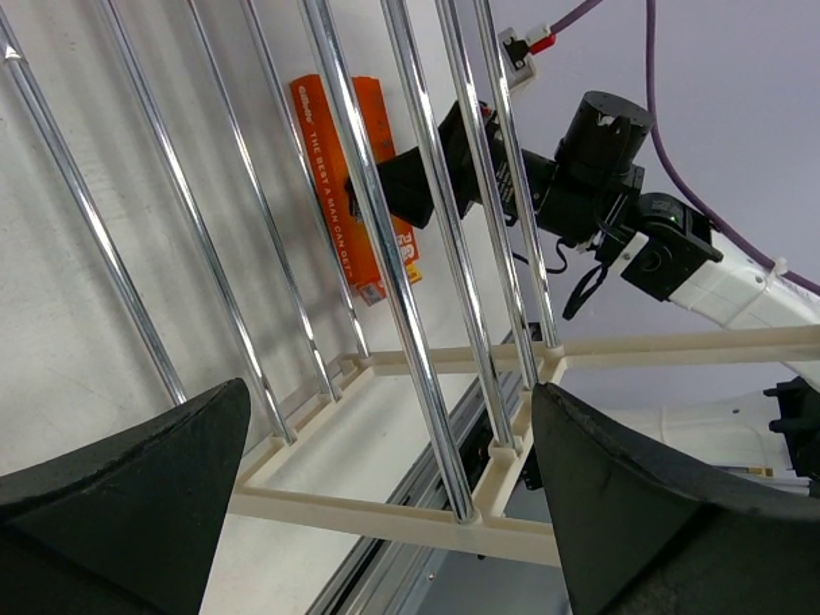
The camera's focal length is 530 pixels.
Question: From the camera's view, which side of the metal rail near (6, 46) should you push, left or right, to slide it away from the shelf bar near (321, 30)?
A) right
B) left
Answer: A)

Question: Supposing the image were spun a quarter turn four times, would the metal rail near (6, 46) lie to the left or right of the shelf bar near (321, 30)?
A) left
B) right
Answer: A)

Question: Suppose a cable pulls the shelf bar near (321, 30) and the metal rail near (6, 46) toward the lens at the same speed. Does the metal rail near (6, 46) arrive first?
A) no
B) yes
Answer: A)

